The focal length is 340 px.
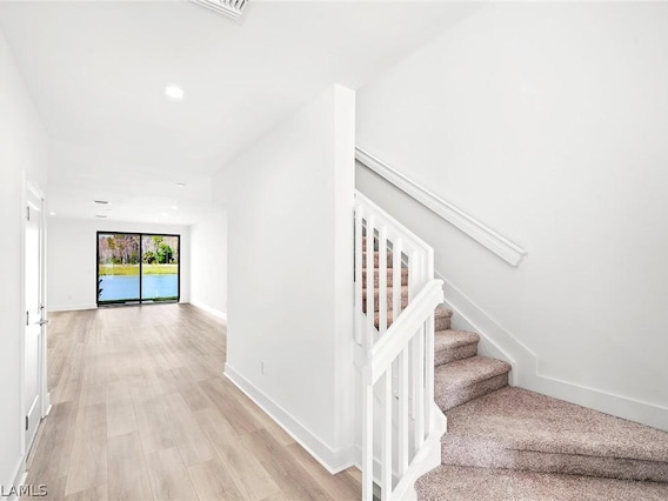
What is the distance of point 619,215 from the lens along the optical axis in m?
2.05

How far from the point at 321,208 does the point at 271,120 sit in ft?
3.53

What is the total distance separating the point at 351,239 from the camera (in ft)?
7.82

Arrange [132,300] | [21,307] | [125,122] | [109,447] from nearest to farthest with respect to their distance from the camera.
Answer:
[21,307]
[109,447]
[125,122]
[132,300]

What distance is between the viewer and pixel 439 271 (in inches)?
120

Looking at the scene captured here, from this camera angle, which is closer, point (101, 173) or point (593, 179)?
point (593, 179)

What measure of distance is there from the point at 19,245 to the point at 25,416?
3.77ft

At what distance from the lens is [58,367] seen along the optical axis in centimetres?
436

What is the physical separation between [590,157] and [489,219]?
772mm

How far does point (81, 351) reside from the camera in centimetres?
521

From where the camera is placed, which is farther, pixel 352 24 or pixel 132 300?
pixel 132 300

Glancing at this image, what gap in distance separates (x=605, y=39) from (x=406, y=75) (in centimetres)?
176

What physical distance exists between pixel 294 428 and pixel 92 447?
1.49 metres

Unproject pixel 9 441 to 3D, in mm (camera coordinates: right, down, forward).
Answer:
(-1776, 1049, 1878)

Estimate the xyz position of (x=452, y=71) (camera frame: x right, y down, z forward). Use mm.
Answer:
(1062, -1610, 3005)

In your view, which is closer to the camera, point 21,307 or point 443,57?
point 21,307

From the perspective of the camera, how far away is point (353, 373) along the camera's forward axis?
2.37m

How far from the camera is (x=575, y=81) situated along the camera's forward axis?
2.22 m

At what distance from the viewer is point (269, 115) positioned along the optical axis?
285 cm

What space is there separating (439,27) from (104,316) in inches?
365

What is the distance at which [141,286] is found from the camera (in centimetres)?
1033

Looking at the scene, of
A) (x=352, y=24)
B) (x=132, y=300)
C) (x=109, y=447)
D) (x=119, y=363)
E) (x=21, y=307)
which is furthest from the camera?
(x=132, y=300)

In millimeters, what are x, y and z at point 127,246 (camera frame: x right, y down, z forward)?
(-6222, -121, 10269)
